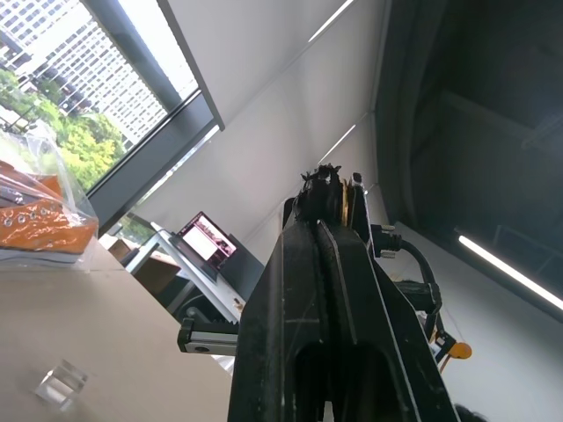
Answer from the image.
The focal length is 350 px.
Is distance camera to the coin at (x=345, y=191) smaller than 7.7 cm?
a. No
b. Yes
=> a
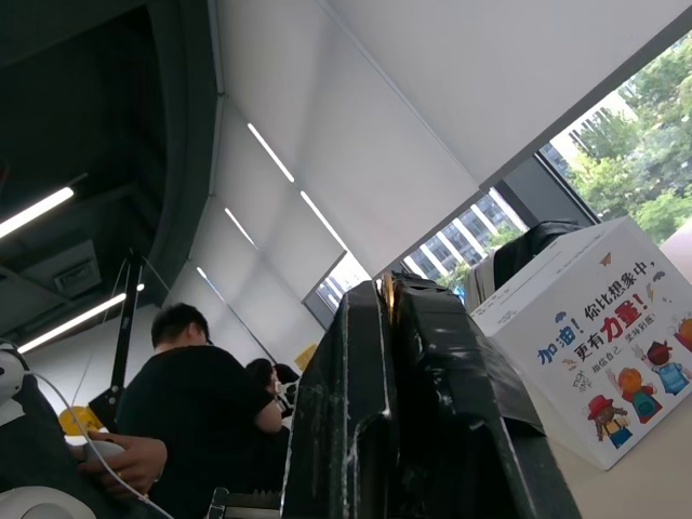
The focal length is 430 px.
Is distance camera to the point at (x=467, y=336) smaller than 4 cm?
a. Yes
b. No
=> b
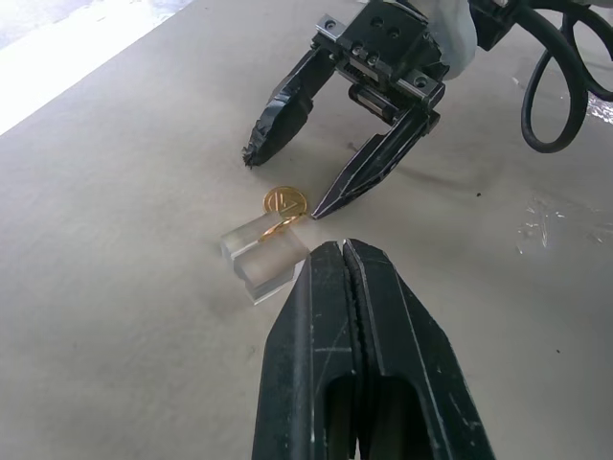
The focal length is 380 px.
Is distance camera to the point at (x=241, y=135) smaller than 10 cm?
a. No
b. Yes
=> a
